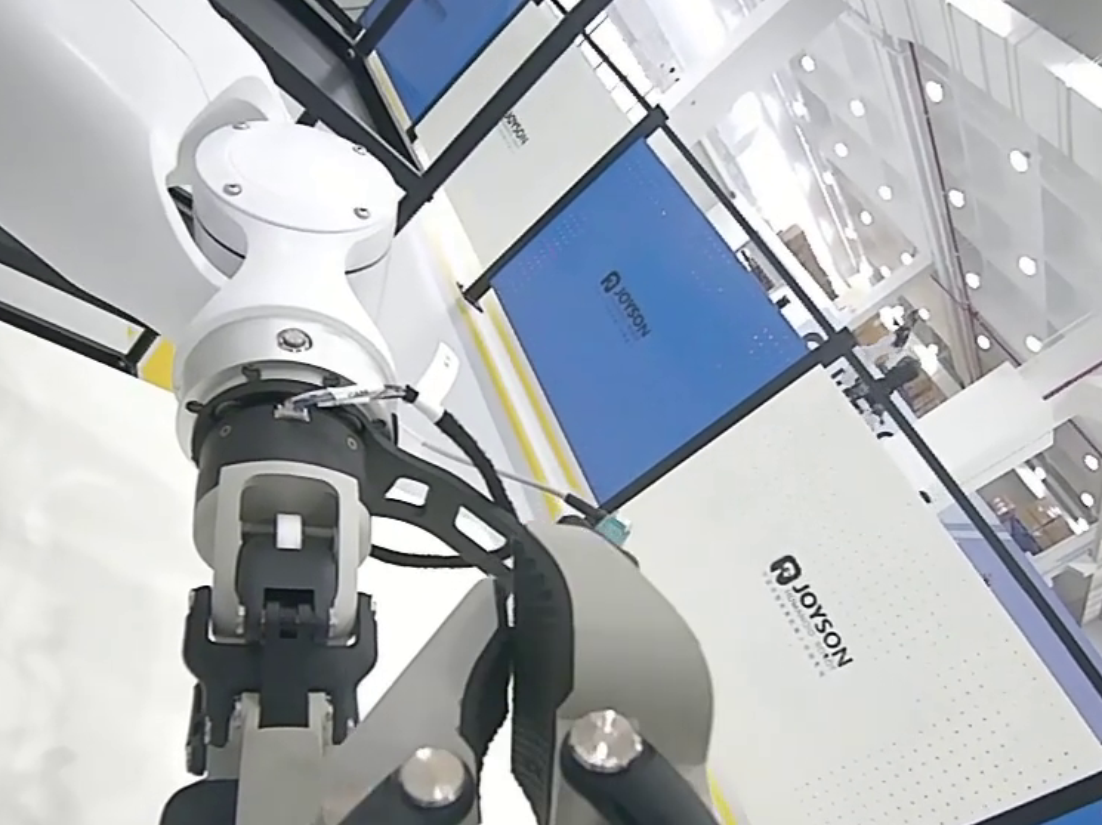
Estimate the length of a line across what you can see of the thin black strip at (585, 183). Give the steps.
Actual size ≈ 65.8 cm
Edges: (467, 299), (662, 109)
Apparent size = √((662 − 467)² + (299 − 109)²) = 272 px
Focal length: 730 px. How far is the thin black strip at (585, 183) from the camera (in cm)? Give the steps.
Distance from the camera = focal length × actual size / apparent size = 730 × 65.8 / 272 = 176.6 cm
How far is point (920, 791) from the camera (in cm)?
119.6
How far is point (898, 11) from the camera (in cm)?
315.9
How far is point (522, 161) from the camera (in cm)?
187.2
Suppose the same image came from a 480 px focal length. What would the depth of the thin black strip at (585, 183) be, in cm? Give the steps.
Distance from the camera = focal length × actual size / apparent size = 480 × 65.8 / 272 = 116.1 cm
